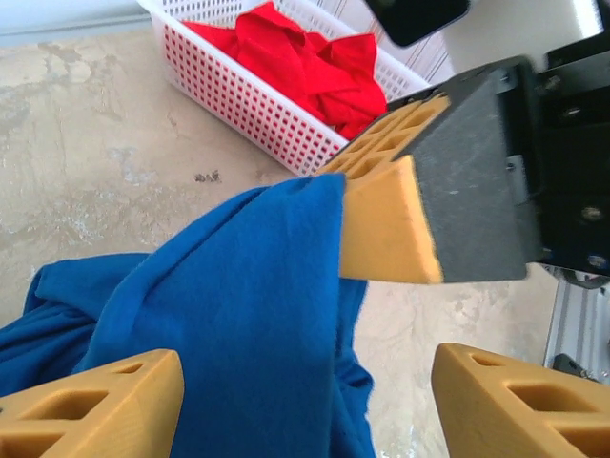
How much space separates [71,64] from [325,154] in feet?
1.071

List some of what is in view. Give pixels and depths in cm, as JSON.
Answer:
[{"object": "basket", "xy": [248, 95], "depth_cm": 40.7}, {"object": "hanging blue cloth", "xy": [238, 315], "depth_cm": 10.1}]

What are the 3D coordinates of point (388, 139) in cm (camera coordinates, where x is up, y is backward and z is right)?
(2.6, -11.3, 2.7)

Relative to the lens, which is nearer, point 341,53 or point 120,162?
point 120,162

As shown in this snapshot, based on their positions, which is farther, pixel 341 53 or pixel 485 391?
pixel 341 53

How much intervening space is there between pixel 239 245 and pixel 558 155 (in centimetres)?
9.8

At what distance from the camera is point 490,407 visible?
0.066 meters

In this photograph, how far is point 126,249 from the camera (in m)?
0.331

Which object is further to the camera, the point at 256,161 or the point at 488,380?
the point at 256,161

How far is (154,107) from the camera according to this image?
452 mm

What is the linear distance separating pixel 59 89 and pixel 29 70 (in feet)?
0.132

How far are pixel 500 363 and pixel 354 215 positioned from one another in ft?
0.156

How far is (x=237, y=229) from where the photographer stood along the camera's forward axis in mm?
103

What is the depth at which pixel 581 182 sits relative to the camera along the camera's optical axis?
0.348 feet

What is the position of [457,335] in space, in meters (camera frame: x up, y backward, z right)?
(-0.124, -0.420, 0.178)

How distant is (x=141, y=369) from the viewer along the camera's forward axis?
0.259ft

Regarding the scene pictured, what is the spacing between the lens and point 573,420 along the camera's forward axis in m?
0.058

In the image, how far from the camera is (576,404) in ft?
0.214
